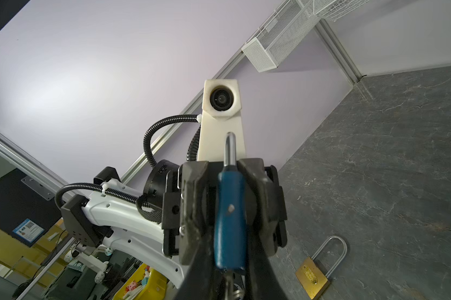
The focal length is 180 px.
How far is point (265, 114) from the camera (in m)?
0.702
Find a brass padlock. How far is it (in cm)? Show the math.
Location: (314, 281)
Opposite edges: (304, 288), (343, 239)
Size in the image = √((343 − 304)² + (288 − 239)²) = 63 px
Real size ≈ 11.7 cm
Depth = focal length × real size / size in the image = 180 × 11.7 / 63 = 33.4 cm
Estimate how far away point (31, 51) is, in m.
0.556
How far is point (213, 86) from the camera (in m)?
0.165
